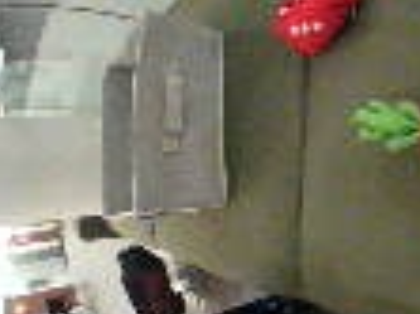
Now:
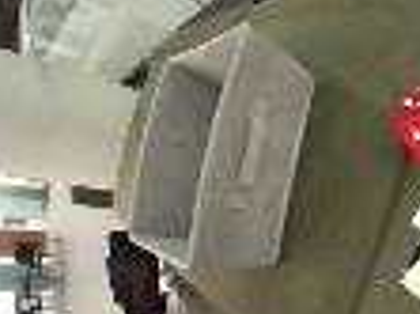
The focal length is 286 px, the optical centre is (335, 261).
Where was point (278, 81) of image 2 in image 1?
[187, 41]
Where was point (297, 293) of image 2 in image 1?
[251, 221]
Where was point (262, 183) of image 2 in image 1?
[192, 127]
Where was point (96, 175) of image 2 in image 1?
[91, 201]
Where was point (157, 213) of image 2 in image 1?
[125, 193]
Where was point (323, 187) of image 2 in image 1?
[249, 116]
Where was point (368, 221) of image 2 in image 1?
[290, 127]
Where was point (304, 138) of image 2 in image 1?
[228, 83]
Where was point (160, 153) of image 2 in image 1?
[117, 141]
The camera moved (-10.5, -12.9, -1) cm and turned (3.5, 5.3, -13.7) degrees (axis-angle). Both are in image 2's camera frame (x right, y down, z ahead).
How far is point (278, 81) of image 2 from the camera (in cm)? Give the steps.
Match in image 1: (187, 41)
Lens distortion: too large to triangulate
Depth ~ 37.3 cm
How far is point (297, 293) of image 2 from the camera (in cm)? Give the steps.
Match in image 1: (251, 221)
Lens distortion: small
Without the rotation = (251, 221) rotated by (-3.5, -5.3, 13.7) degrees = (233, 215)
Shift in y = 215 - 293 = -78 px
Pixels from centre = 215 - 261 = -46 px
Depth = (focal length * move down - pixels from centre * move ahead) / shift = (286 * (-12.9) - (-46) * (-1)) / (-78) = (-3689.4 - 46) / (-78) = -3735.4 / (-78) = 47.9 cm
